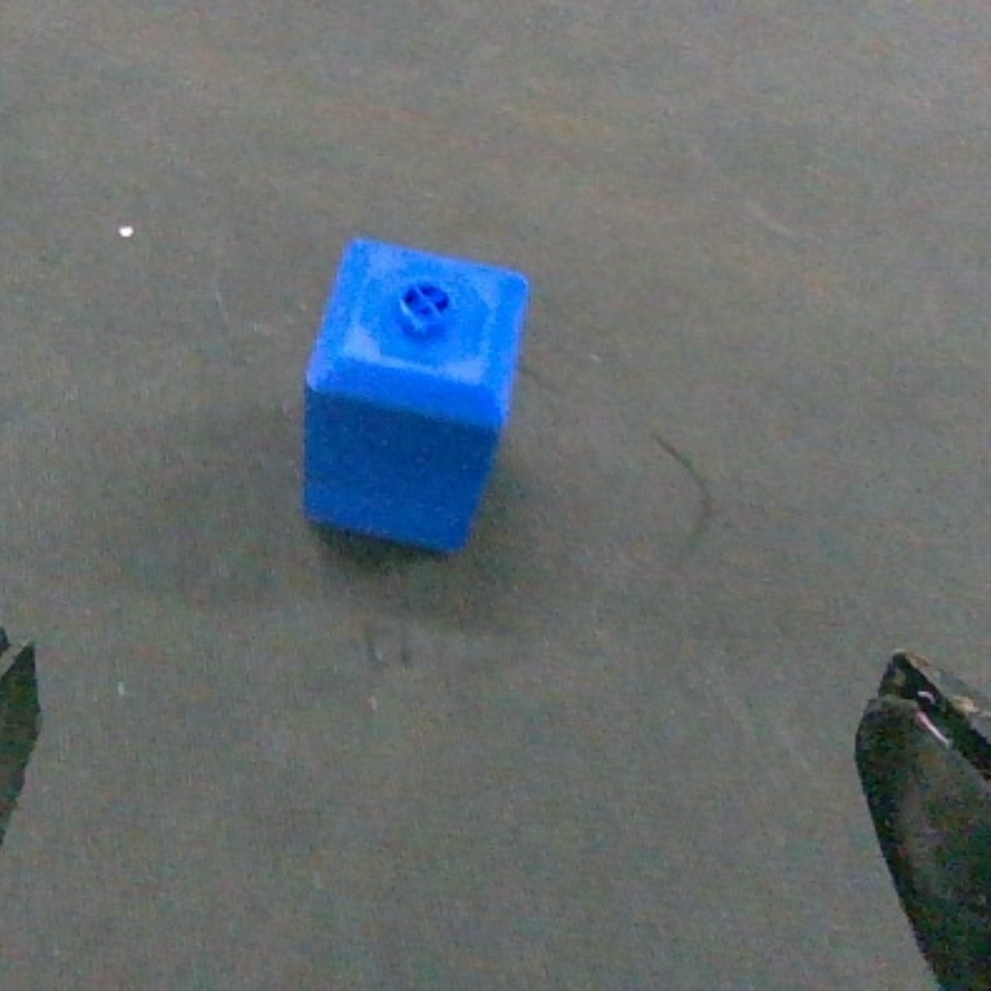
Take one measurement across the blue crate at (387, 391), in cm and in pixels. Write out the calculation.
Physical size ≈ 4.5 cm
Edges: (308, 375), (508, 417)
Size in the image = √((508 − 308)² + (417 − 375)²) = 204 px
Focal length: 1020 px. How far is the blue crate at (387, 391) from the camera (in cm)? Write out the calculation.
Distance from the camera = focal length × physical size ÷ size in the image = 1020 × 4.5 ÷ 204 = 22.5 cm
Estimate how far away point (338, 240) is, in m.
0.338
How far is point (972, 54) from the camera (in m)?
0.425
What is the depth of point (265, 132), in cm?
36.6
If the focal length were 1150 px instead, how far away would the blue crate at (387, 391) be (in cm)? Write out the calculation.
Distance from the camera = focal length × physical size ÷ size in the image = 1150 × 4.5 ÷ 204 = 25.4 cm
